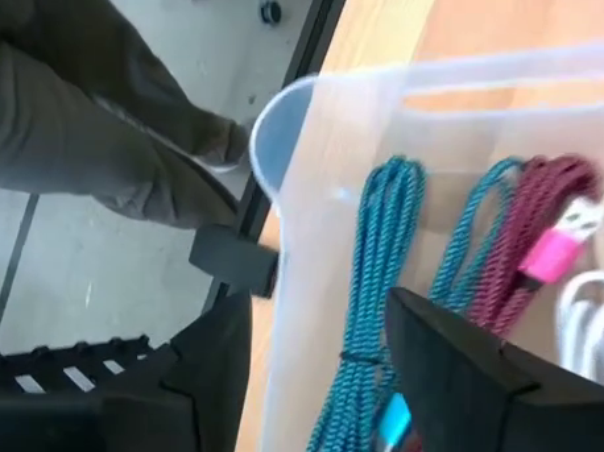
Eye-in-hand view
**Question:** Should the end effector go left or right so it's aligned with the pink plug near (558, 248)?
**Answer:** Right, no doubt.

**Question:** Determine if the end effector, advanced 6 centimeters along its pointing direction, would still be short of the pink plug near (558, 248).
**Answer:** no

